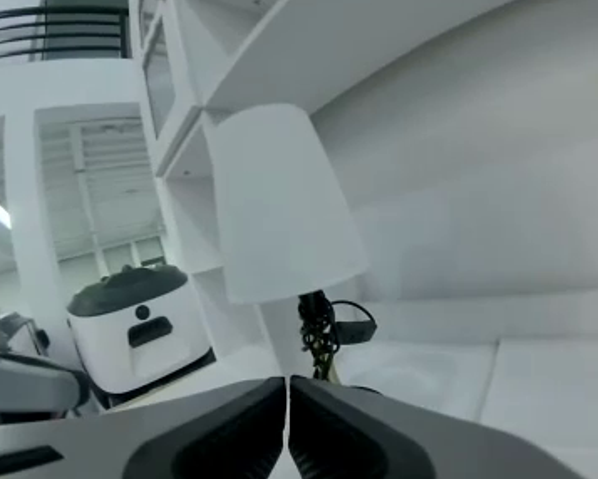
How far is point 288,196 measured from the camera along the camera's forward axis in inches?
7.89

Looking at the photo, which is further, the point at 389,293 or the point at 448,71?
the point at 389,293

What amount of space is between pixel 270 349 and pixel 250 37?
0.448m

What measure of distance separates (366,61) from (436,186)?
0.240 m

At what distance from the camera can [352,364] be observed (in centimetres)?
43.8

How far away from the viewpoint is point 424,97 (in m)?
0.370

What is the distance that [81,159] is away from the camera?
217.1cm

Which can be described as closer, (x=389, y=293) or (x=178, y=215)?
(x=389, y=293)

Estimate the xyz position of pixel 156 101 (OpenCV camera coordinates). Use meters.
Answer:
(-0.334, -0.330, 0.509)

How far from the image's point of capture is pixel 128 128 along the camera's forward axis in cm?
207.8

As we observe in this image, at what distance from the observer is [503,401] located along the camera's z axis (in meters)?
0.220

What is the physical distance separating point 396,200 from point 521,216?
0.211 meters

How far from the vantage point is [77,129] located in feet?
5.585

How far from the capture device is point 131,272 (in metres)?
0.861

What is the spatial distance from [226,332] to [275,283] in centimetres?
49.0

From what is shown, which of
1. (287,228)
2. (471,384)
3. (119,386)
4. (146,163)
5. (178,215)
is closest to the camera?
(287,228)

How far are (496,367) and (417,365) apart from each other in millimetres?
124

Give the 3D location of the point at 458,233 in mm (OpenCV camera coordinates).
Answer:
(263, -11, 382)

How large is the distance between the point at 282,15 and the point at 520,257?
45.9 centimetres

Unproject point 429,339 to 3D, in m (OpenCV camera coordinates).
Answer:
(0.243, 0.183, 0.422)

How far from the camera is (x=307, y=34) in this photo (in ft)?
0.911

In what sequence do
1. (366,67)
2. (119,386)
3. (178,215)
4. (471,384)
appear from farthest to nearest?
1. (119,386)
2. (178,215)
3. (366,67)
4. (471,384)
